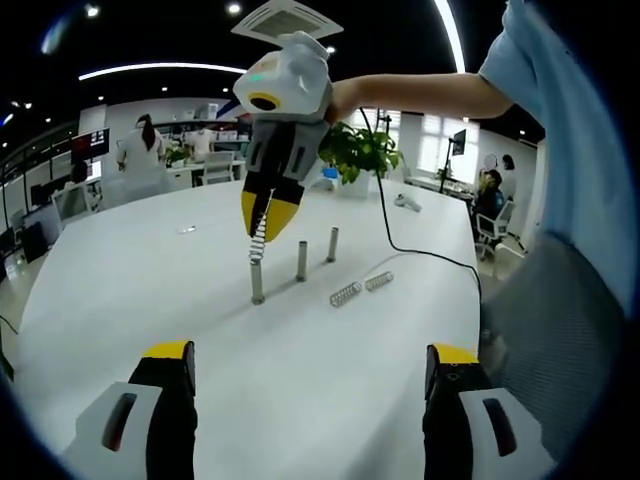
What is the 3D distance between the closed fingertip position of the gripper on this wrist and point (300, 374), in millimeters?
74

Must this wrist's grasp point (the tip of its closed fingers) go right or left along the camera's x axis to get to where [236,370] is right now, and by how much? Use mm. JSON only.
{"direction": "left", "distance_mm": 74}

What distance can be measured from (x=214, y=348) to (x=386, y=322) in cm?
19.3

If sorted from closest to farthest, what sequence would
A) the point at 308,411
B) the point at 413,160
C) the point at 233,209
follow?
the point at 308,411
the point at 233,209
the point at 413,160

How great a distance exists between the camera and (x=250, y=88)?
0.123 metres

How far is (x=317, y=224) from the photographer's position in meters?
0.526

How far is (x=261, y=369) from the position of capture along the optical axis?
164 mm

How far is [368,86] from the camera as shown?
0.616 feet

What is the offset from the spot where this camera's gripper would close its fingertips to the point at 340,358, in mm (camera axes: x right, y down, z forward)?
(21, 48, 68)

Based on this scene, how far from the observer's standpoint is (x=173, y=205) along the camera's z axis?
24.56 inches

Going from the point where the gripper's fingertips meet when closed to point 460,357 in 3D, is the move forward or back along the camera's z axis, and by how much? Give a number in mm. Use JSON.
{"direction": "back", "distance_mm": 38}

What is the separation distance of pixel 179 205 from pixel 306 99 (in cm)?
67.7

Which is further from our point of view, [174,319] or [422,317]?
[422,317]

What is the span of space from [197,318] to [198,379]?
0.082 metres

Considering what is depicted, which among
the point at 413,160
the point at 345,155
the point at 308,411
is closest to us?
the point at 308,411

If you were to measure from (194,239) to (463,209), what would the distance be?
1399mm

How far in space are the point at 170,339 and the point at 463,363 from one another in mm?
249

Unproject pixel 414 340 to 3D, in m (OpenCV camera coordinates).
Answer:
(0.113, 0.104, 0.204)

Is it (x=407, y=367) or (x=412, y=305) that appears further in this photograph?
(x=412, y=305)

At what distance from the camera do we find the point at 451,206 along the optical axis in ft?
3.543

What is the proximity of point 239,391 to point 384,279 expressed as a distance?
0.245m

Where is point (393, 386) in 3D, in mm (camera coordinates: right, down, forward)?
(71, 125, 152)

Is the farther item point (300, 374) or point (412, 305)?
point (412, 305)

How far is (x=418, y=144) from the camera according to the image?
448.0 centimetres

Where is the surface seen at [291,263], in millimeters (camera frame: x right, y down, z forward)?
(-38, 24, 341)

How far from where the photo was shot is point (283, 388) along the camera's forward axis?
0.149 meters

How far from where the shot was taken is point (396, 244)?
1.470ft
